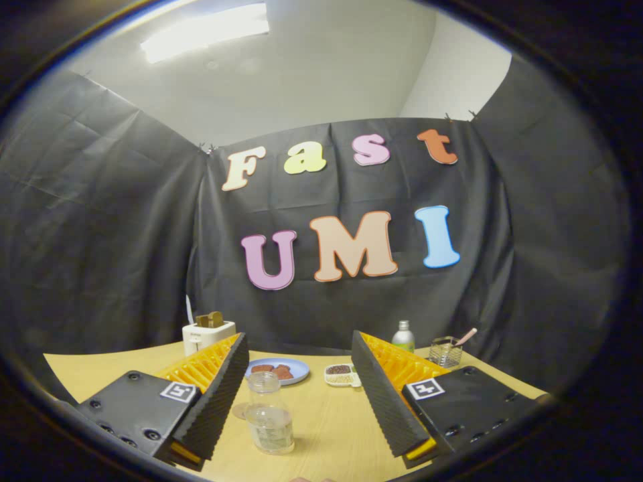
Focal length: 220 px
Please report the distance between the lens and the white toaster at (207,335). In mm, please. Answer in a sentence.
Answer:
In this image, the depth of the white toaster at (207,335) is roughly 470 millimetres.
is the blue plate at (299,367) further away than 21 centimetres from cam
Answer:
Yes
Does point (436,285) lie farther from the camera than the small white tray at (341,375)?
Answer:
Yes
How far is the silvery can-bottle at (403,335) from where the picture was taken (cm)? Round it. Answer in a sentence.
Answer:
The silvery can-bottle at (403,335) has a depth from the camera of 43 centimetres.
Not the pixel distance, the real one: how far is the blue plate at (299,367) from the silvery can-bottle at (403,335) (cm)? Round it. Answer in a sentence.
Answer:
The straight-line distance between the blue plate at (299,367) and the silvery can-bottle at (403,335) is 29 centimetres.
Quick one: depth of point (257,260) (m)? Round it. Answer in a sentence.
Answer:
The distance from the camera to point (257,260) is 0.96 metres.
